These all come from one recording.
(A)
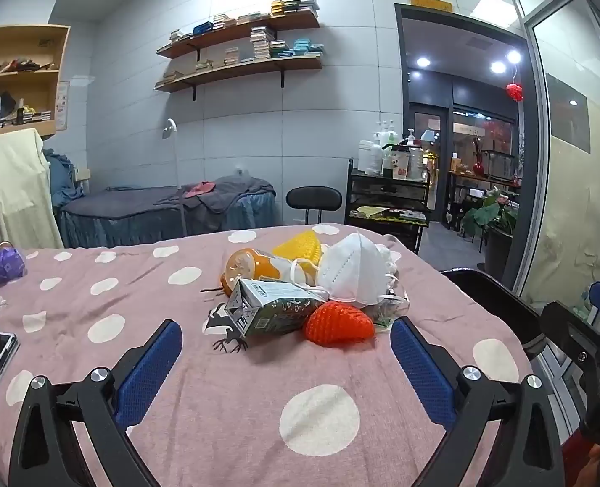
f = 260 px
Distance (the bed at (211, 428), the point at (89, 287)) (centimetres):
44.5
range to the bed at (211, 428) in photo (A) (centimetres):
16.4
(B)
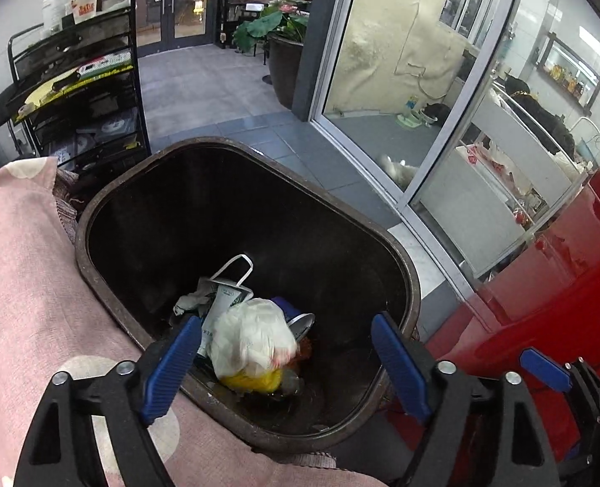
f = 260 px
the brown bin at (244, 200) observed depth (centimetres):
31.2
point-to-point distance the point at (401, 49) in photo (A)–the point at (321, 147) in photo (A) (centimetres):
83.1
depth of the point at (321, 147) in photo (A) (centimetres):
147.5
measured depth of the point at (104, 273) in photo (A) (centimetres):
47.0
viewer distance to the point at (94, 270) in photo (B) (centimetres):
15.1
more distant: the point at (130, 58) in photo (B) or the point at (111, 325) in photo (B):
point at (130, 58) in photo (B)
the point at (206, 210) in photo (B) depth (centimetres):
33.2
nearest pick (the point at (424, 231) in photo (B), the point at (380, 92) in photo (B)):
point at (424, 231) in photo (B)
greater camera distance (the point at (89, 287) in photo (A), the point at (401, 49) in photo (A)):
point at (401, 49) in photo (A)
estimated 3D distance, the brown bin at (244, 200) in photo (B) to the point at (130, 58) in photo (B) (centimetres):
46.2
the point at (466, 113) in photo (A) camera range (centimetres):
345.7
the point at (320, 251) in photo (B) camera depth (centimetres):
29.4
